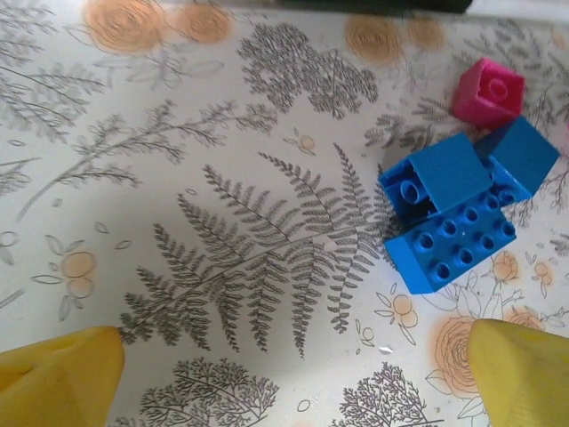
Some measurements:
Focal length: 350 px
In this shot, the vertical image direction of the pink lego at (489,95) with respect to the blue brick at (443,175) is up.
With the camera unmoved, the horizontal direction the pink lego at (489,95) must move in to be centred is left.
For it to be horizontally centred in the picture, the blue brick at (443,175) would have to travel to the left.
